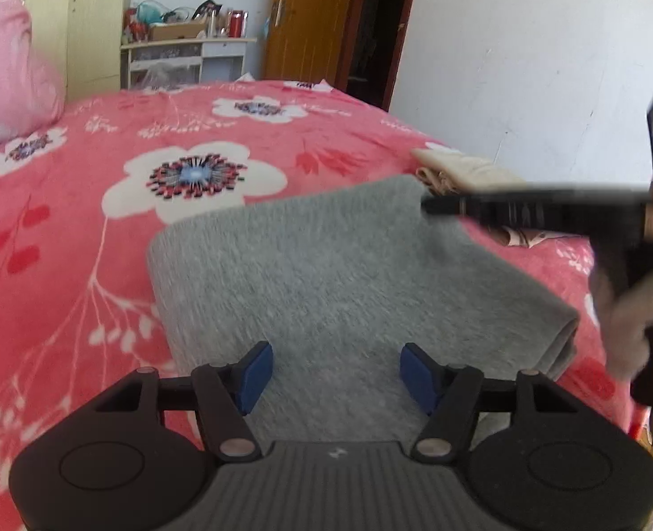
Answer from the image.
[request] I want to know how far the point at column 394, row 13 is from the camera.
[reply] about 2198 mm
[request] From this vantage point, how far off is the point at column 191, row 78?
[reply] about 1753 mm
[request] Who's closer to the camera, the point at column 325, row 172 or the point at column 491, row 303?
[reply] the point at column 491, row 303
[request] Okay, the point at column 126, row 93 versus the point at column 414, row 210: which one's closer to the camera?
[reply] the point at column 414, row 210
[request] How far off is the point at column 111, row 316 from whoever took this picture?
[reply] about 210 mm
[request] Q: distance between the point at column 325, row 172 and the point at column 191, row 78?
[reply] about 1876 mm
